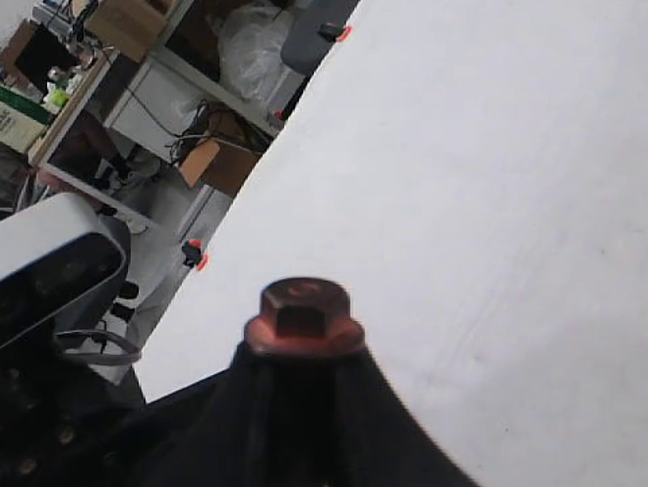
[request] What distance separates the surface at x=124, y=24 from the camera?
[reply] Estimated at 1.875 metres.
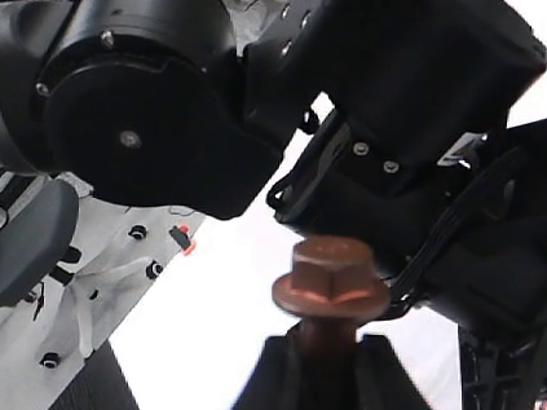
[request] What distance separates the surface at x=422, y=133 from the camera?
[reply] Estimated at 0.175 metres.
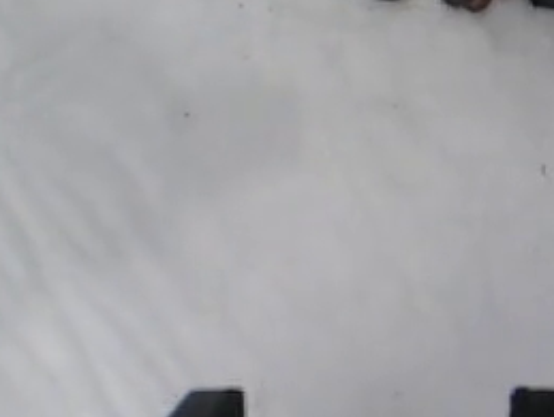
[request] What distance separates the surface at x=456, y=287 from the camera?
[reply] Estimated at 0.298 metres.
